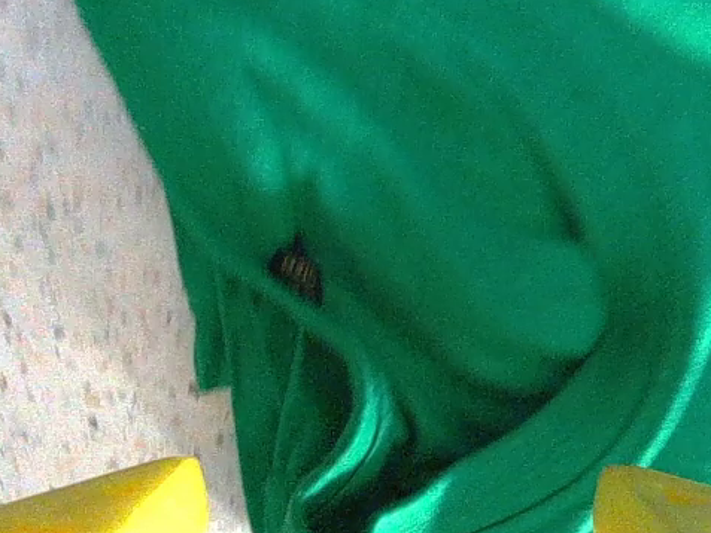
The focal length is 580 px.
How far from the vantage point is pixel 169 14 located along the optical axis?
0.146 meters

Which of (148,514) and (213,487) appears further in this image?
(213,487)

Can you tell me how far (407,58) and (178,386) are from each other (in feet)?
0.351

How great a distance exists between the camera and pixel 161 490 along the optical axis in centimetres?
8.1

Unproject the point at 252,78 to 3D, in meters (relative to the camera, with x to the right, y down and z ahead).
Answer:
(-0.025, -0.045, 0.143)

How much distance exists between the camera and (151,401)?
0.533 ft

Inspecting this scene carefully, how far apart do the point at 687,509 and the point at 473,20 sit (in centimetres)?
12.0

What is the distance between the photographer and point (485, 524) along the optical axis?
145mm

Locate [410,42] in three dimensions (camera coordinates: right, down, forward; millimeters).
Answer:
(14, -55, 144)

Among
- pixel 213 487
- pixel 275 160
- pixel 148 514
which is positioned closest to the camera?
pixel 148 514

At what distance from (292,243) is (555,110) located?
74 mm

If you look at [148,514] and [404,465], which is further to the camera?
[404,465]

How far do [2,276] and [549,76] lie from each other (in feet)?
0.496

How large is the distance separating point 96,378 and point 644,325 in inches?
5.81

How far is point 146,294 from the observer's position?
0.162 meters

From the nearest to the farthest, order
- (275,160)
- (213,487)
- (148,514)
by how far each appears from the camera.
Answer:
(148,514) → (275,160) → (213,487)

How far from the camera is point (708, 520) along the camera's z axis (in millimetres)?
67

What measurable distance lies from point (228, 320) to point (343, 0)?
0.283 feet

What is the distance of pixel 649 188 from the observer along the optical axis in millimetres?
145

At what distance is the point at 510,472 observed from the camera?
0.474 ft

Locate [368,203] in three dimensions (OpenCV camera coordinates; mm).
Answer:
(3, -15, 142)

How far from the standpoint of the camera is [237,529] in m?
0.166

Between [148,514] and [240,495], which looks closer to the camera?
[148,514]
